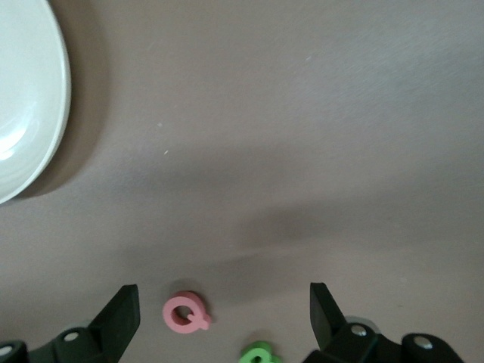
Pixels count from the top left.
> Where in the image do you see the pinkish-red letter, and how far from the camera (in centimeters)? It may not be in the frame, in which case answer "unknown".
(185, 313), 24 cm
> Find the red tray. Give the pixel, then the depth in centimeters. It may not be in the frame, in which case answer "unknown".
unknown
